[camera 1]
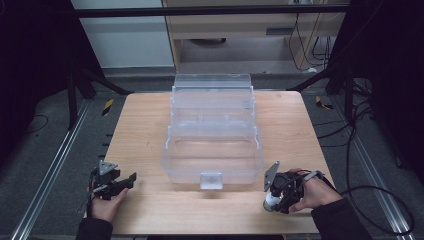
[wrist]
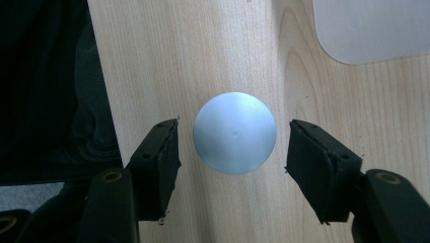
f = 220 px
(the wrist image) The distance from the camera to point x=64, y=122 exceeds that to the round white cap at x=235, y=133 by 5.3 inches.
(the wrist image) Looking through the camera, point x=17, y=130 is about 8.6 inches away.
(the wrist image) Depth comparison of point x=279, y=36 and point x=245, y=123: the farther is point x=279, y=36.
